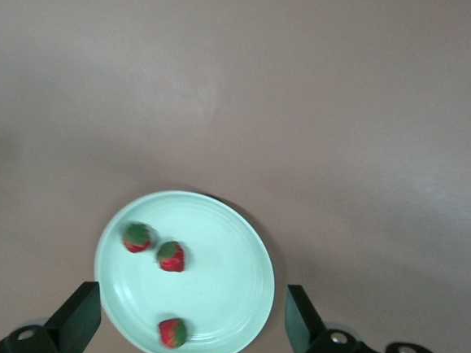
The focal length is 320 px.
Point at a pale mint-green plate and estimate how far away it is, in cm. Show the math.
Position in the image: (222, 295)
Endpoints: (95, 277), (273, 277)
Apparent size = 273 − 95 = 178 px
Physical size ≈ 20.8 cm
Depth = focal length × physical size ÷ apparent size = 320 × 20.8 ÷ 178 = 37.4 cm
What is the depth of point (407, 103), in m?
0.313
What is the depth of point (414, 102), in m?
0.312
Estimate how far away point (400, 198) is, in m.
0.325
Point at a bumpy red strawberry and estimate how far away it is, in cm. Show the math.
Position in the image: (137, 236)
Endpoints: (133, 224), (140, 251)
Apparent size = √((140 − 133)² + (251 − 224)²) = 28 px
Physical size ≈ 3.2 cm
Depth = focal length × physical size ÷ apparent size = 320 × 3.2 ÷ 28 = 36.6 cm
